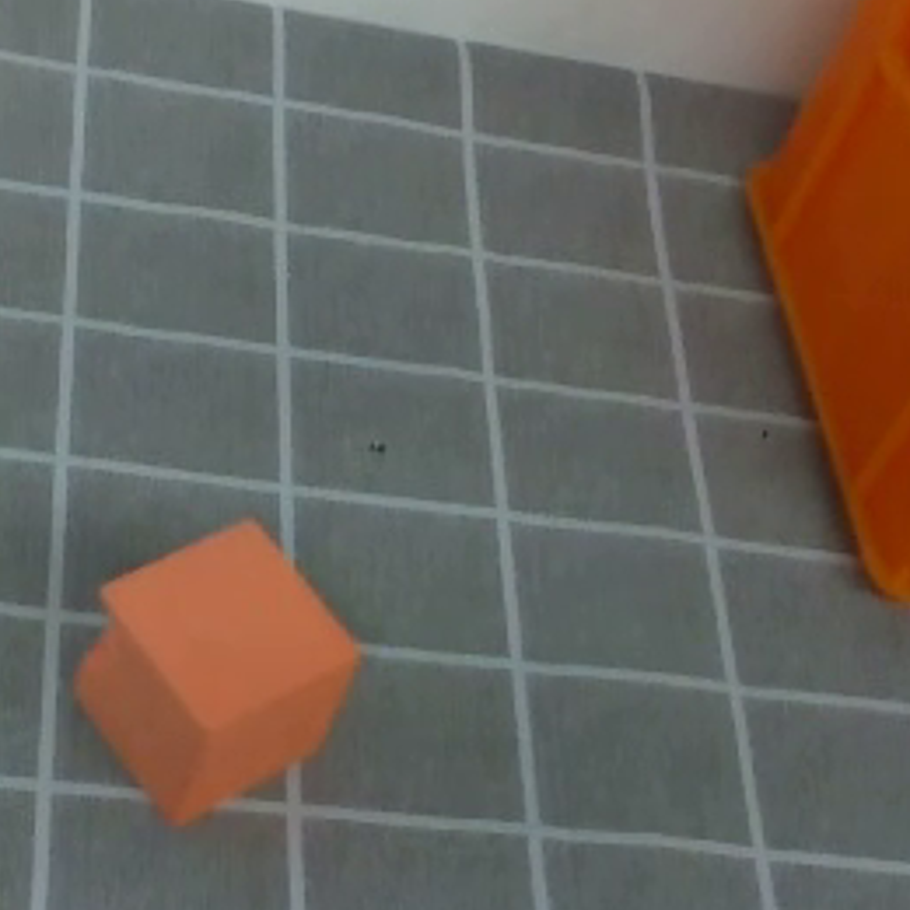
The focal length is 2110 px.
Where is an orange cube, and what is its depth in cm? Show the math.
Position in the image: (215, 677)
Endpoints: (107, 741), (312, 595)
Apparent size = sqrt((312 - 107)^2 + (741 - 595)^2) = 252 px
Physical size ≈ 5.0 cm
Depth = focal length * physical size / apparent size = 2110 * 5.0 / 252 = 41.9 cm
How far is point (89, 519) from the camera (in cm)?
44.5
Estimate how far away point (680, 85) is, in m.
0.57
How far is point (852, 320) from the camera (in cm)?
48.9
